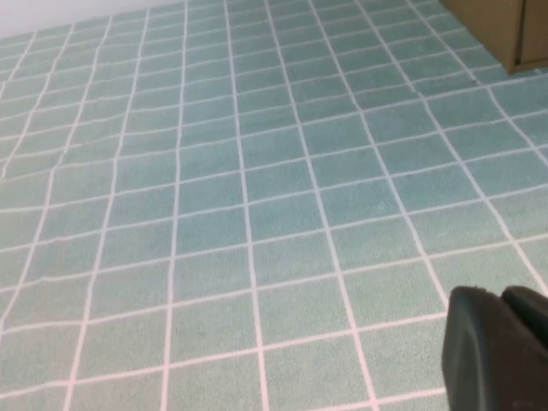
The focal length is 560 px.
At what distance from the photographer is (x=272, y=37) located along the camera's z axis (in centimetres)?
56.5

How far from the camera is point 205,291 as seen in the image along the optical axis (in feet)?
1.026

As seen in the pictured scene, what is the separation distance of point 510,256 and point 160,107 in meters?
0.313

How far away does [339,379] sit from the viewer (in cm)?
25.7

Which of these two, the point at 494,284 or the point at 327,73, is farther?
the point at 327,73

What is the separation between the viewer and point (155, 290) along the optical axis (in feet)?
1.048

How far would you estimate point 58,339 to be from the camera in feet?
0.994

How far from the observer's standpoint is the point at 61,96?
537mm

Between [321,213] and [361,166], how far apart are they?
52 millimetres

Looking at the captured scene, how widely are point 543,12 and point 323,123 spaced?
0.568 feet

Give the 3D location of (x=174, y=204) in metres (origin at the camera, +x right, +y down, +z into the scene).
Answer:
(-0.067, -0.001, 0.380)

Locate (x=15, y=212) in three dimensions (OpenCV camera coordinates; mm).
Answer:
(-182, 5, 401)

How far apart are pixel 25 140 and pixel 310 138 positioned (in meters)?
0.245

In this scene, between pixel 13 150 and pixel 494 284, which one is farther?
pixel 13 150

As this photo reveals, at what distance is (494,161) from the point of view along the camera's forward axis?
14.19 inches

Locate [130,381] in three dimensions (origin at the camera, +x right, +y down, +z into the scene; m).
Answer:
(-0.070, 0.086, 0.275)

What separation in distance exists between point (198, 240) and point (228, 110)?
15.7 cm

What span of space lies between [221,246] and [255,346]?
7.8 cm

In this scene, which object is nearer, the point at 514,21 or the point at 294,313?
the point at 294,313

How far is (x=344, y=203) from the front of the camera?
0.352 meters

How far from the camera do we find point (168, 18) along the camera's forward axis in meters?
0.655
